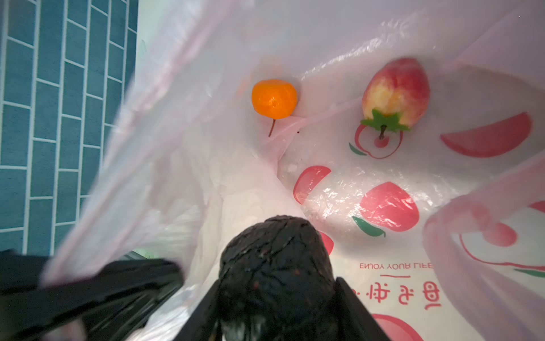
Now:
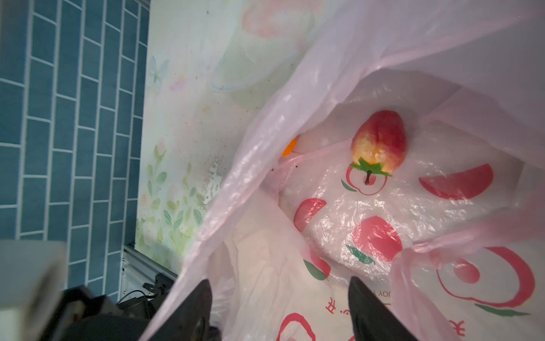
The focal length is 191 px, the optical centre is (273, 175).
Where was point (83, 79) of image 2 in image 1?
[66, 64]
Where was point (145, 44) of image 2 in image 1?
[134, 30]
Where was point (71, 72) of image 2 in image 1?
[53, 55]
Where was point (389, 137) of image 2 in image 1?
[410, 81]
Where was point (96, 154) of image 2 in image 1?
[83, 145]
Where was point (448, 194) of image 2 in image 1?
[476, 150]
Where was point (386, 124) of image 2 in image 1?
[405, 69]
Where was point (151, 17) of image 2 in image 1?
[140, 1]
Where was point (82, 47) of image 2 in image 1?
[66, 30]
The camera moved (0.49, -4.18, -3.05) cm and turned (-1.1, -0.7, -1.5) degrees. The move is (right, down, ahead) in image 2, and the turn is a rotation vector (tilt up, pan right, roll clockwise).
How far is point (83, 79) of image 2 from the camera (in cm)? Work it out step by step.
Same point in image 1: (66, 64)
Lens distortion: small, but non-square pixels can throw off triangulation
Depth: about 50.2 cm
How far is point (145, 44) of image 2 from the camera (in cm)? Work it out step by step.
Same point in image 1: (134, 30)
Lens distortion: small, but non-square pixels can throw off triangulation
Depth: about 61.1 cm
